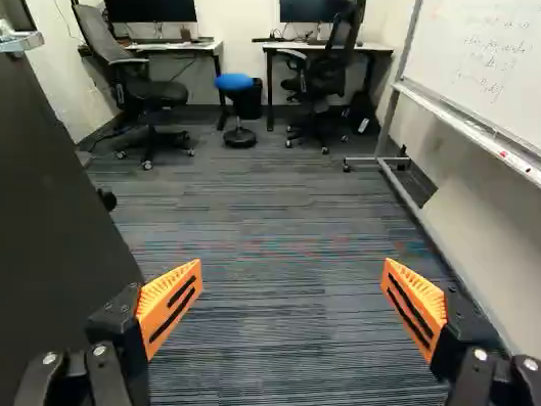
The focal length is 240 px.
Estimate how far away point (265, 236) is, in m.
1.417
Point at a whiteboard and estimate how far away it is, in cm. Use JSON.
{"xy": [508, 39], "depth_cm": 84.0}
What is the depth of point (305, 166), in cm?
206.3
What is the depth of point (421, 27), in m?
1.370
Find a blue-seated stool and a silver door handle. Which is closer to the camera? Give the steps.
Blue-seated stool: at (242, 88), depth ≈ 196.3 cm
Silver door handle: at (13, 46), depth ≈ 50.7 cm
Compare the depths: 50.7 < 196.3
Closer to the camera: silver door handle
